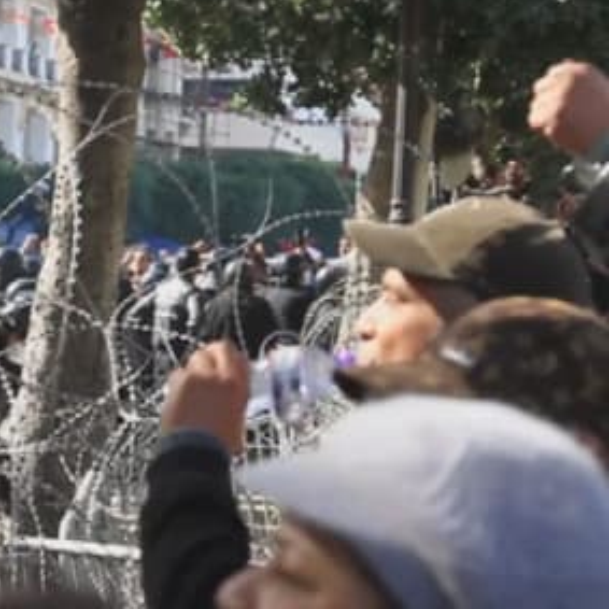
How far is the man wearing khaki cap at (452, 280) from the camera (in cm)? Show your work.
Edge pixels: (356, 325), (589, 280)
Real size ≈ 29.9 cm
Apparent size = √((589 − 356)² + (325 − 280)²) = 237 px
Focal length ≈ 3590 px
Distance from the camera = focal length × real size ÷ apparent size = 3590 × 29.9 ÷ 237 = 452.9 cm
